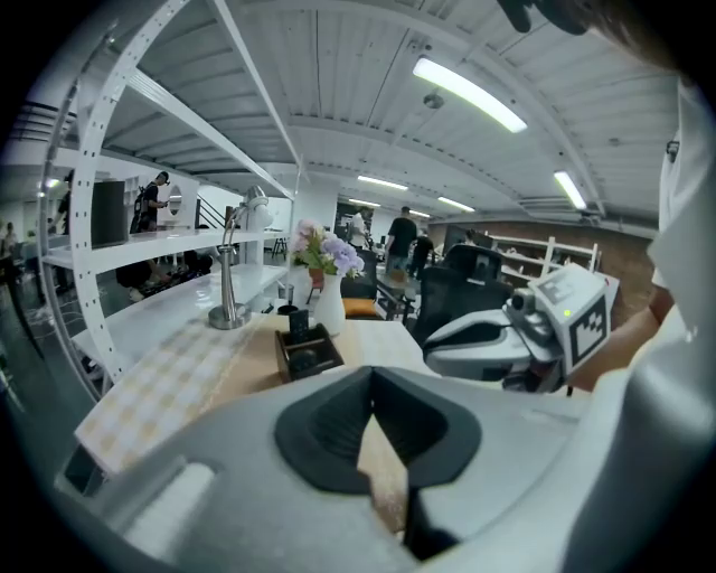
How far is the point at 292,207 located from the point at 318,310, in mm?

Roughly 1771 mm.

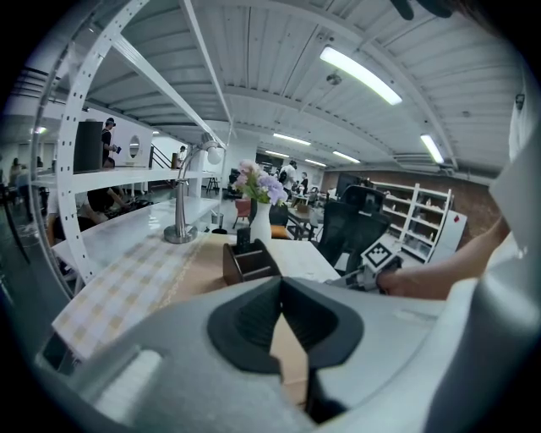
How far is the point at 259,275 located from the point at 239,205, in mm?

Roughly 2201 mm.

